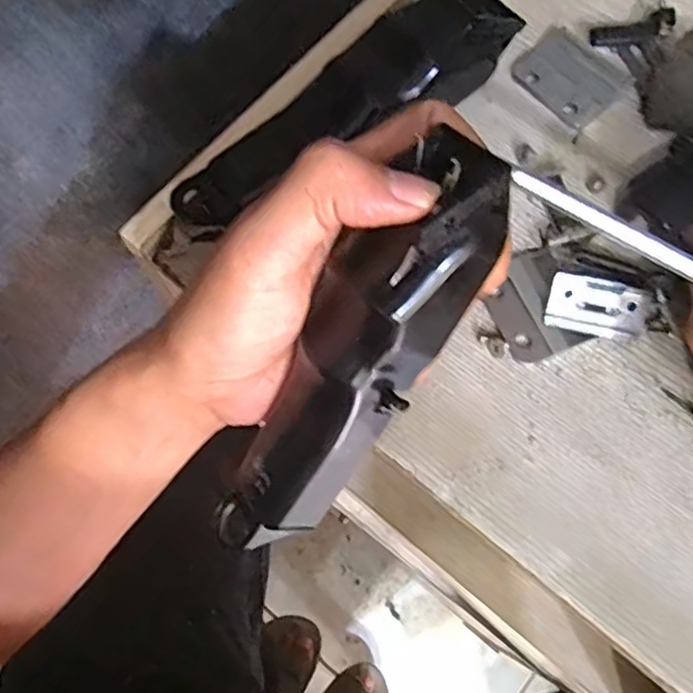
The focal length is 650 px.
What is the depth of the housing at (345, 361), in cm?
22.5
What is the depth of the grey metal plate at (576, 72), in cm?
31.5
